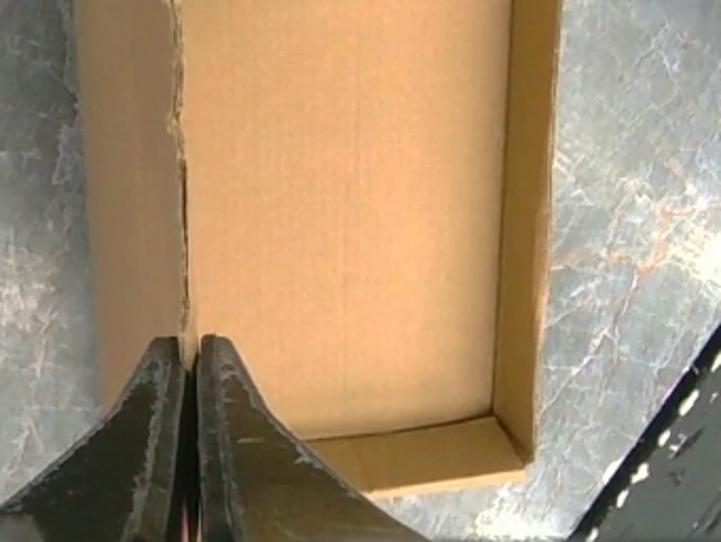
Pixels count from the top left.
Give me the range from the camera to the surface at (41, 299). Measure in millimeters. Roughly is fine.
roughly 298mm
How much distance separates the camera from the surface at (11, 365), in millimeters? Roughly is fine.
roughly 301mm
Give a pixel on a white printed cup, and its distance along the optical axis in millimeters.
I can't see the white printed cup here.
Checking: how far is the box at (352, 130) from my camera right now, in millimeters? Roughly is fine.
roughly 305mm
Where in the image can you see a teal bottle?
I can't see the teal bottle here.
